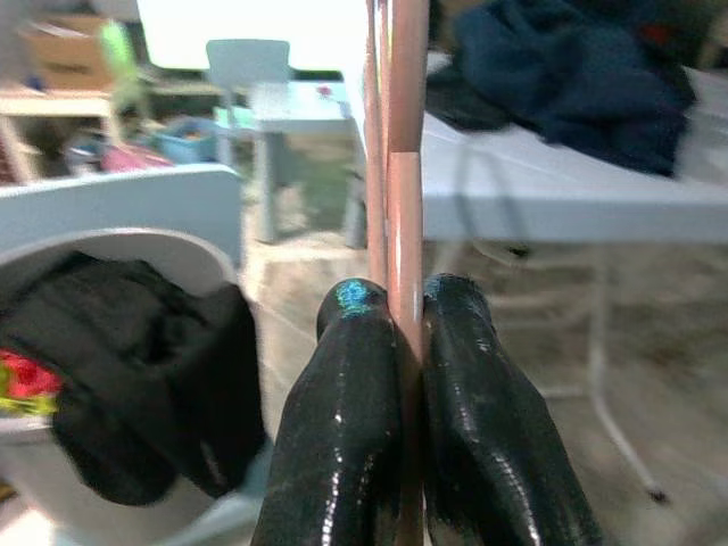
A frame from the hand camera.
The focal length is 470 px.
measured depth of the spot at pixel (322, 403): 6.1 centimeters
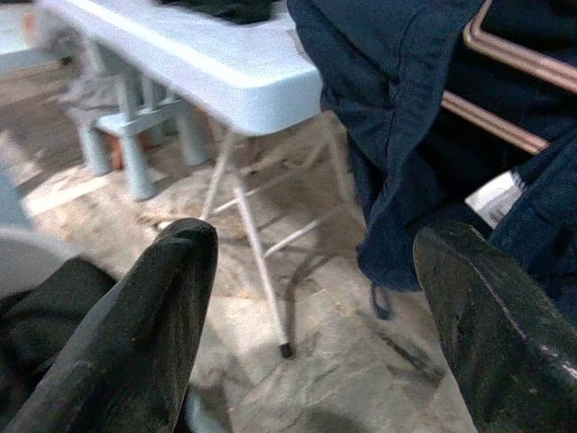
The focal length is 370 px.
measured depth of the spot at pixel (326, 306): 99.2 centimeters
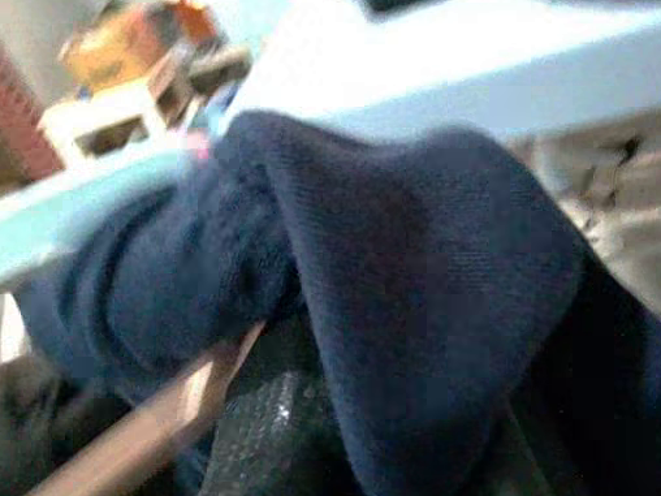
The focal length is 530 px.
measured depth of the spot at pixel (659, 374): 8.5 centimeters
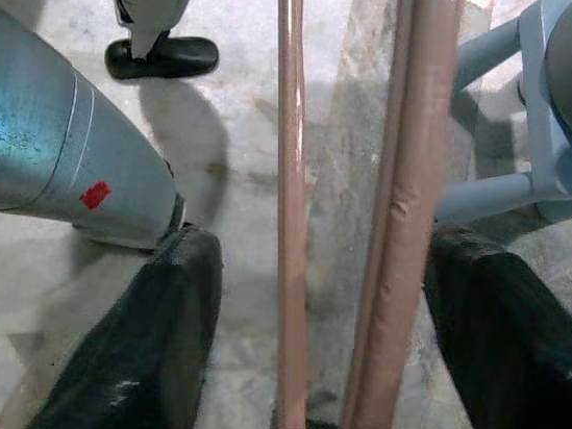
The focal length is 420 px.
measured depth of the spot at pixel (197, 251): 8.5 centimeters
